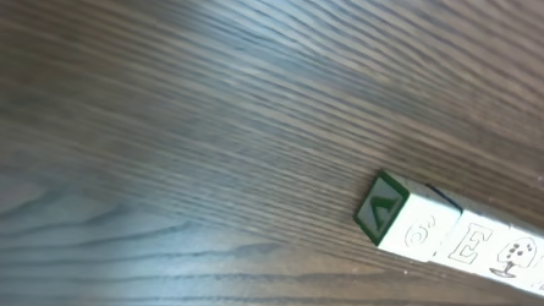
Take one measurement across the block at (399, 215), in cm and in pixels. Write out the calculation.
Real span ~ 4.0 cm
Edges: (365, 196), (442, 239)
Apparent span = sqrt((442 - 365)**2 + (239 - 196)**2) = 88 px
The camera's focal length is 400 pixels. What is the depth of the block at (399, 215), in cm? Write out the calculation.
Distance = focal length * real span / apparent span = 400 * 4.0 / 88 = 18.2 cm
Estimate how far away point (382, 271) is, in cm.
22.5
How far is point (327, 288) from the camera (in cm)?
22.5
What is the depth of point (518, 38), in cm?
17.5
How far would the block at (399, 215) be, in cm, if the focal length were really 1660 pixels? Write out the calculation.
Distance = focal length * real span / apparent span = 1660 * 4.0 / 88 = 75.5 cm
